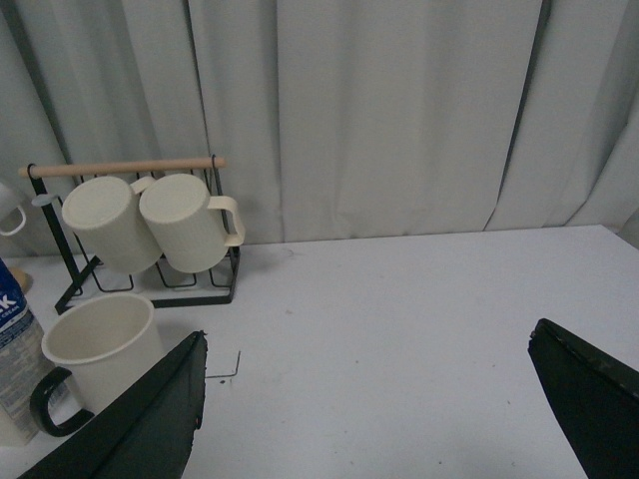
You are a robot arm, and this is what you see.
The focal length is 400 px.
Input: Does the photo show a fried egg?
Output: no
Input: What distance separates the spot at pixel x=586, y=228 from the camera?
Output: approx. 68.8 cm
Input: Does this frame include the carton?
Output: yes
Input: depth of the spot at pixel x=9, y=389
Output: approx. 32.5 cm
